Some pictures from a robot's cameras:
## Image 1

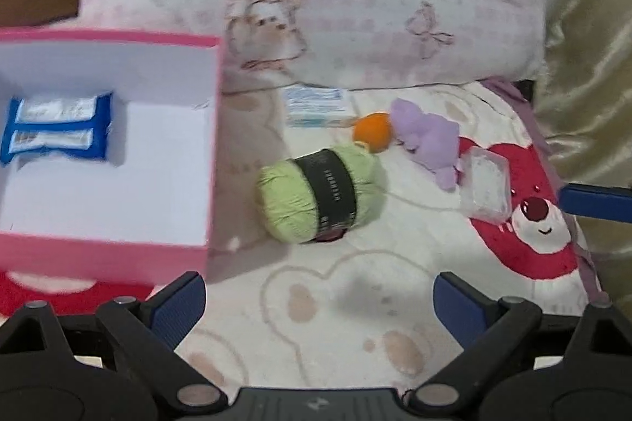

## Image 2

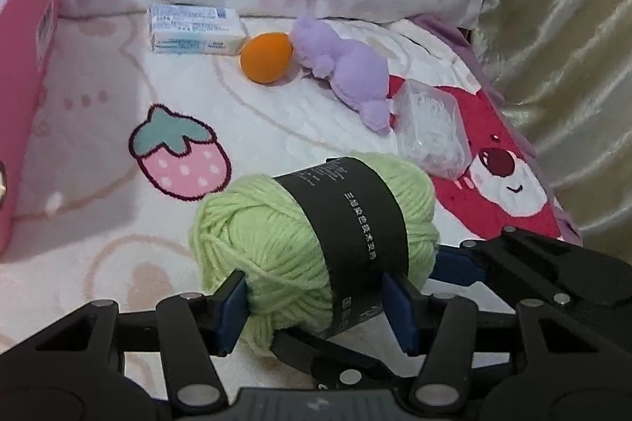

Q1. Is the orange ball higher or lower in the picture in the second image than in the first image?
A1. higher

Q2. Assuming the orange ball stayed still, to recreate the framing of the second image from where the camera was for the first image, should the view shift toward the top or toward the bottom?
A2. toward the bottom

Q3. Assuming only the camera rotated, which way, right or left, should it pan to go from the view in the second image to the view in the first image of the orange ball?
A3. left

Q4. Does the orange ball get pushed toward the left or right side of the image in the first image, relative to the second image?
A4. right

